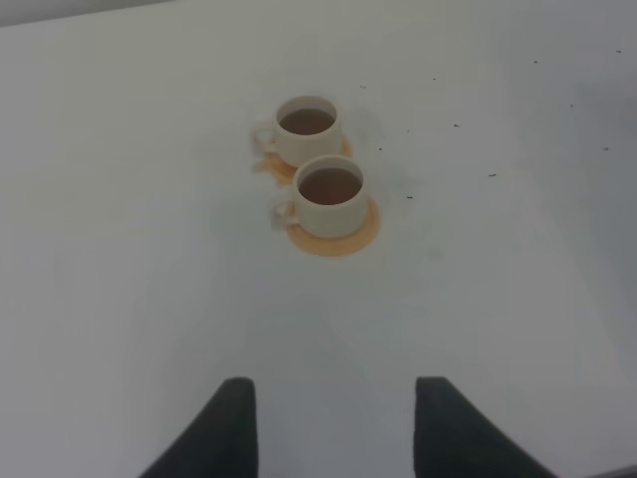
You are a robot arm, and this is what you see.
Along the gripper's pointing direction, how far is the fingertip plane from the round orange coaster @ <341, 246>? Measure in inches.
9.2

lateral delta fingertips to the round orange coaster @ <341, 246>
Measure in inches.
right: 0.4

